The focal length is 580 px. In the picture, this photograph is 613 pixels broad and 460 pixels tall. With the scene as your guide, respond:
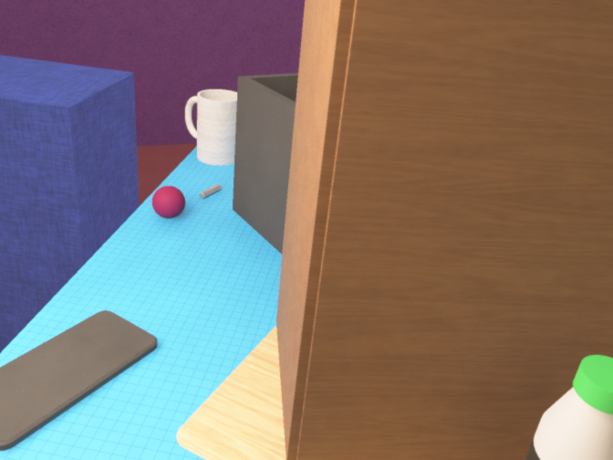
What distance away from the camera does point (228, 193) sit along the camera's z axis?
781mm

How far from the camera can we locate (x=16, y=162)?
4.355ft

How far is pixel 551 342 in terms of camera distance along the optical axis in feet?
1.198

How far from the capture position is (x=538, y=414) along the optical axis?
0.395 meters

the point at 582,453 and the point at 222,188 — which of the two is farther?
the point at 222,188

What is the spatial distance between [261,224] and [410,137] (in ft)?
1.330

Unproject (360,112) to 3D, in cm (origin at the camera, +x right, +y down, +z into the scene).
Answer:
(2.6, -5.7, 28.3)

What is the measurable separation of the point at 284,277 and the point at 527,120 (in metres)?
0.247

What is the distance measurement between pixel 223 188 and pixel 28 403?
1.413 feet

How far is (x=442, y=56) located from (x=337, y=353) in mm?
182

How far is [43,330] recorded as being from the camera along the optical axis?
1.633 feet

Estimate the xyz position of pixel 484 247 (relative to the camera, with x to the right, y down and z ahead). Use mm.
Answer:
(100, 10, 327)

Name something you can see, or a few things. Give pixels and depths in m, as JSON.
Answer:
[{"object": "phone", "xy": [49, 379], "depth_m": 0.437}, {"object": "mug", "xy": [213, 125], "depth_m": 0.837}, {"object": "ball", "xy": [168, 202], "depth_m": 0.677}]

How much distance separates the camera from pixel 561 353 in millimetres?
370

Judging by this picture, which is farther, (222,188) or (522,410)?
(222,188)

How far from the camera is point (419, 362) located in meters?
0.363

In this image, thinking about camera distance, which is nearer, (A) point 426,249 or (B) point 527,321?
(A) point 426,249

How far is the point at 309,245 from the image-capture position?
0.330 meters
